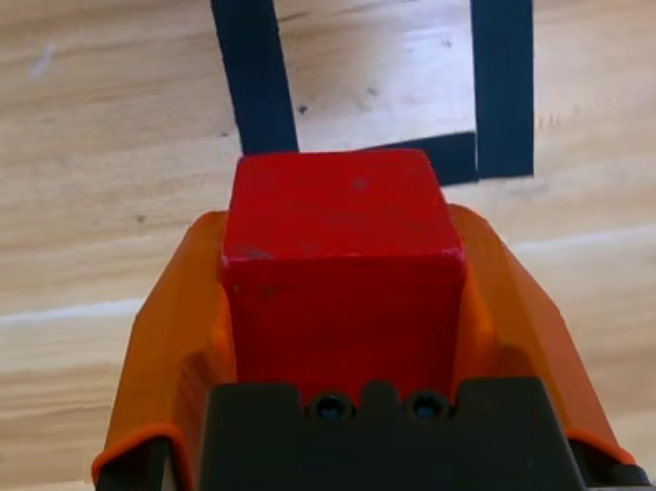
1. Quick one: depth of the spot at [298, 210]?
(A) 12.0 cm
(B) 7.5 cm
(A)
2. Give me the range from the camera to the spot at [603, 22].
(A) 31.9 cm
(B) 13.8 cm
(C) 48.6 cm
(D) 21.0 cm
(D)
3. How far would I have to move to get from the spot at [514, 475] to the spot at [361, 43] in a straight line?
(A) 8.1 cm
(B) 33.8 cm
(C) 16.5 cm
(C)
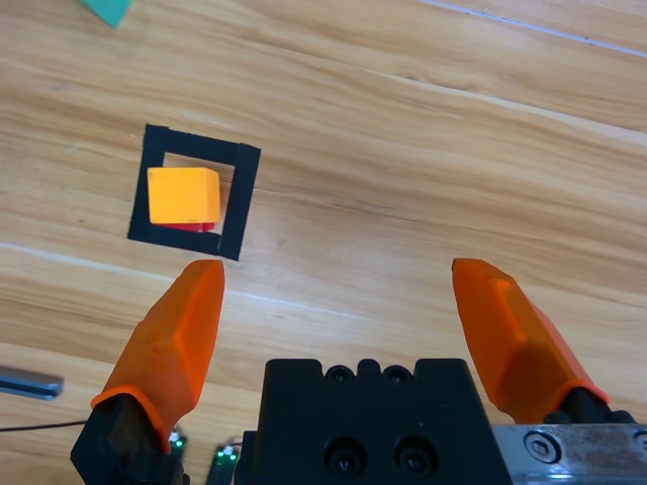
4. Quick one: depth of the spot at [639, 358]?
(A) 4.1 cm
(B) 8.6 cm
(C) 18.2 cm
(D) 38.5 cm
(D)
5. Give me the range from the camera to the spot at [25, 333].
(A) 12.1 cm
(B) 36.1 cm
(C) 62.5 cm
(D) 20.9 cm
(B)
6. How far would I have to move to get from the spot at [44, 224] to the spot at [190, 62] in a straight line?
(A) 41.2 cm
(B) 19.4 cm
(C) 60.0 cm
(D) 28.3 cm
(B)
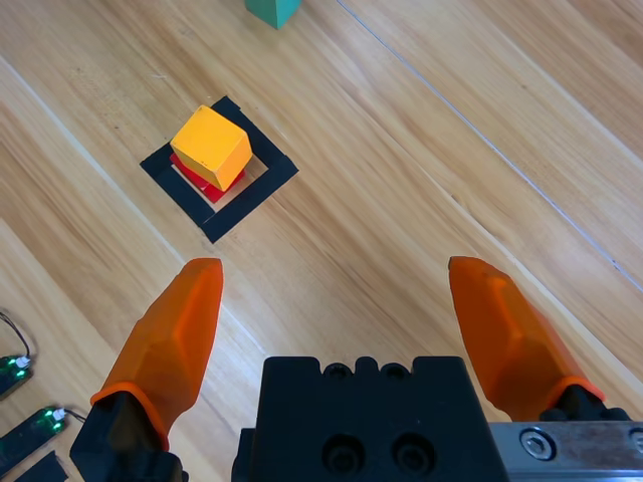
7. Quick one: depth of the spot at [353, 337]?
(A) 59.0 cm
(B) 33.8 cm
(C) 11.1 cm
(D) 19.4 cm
(B)
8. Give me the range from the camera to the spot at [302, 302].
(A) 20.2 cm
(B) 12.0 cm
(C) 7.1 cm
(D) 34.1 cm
(D)
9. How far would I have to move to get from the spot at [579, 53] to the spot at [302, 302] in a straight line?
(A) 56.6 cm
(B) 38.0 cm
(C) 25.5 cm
(B)
